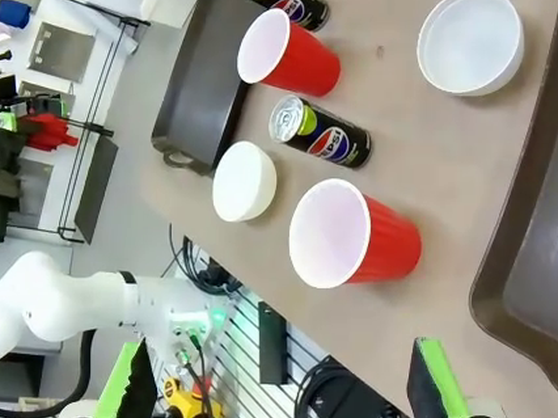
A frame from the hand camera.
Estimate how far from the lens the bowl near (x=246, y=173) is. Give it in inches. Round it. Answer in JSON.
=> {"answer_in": 25}
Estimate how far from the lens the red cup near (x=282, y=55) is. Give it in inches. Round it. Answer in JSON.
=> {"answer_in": 21}
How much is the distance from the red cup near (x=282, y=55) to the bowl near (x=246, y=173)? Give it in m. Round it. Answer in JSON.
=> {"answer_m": 0.18}
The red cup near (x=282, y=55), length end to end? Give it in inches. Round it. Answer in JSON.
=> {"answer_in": 5}
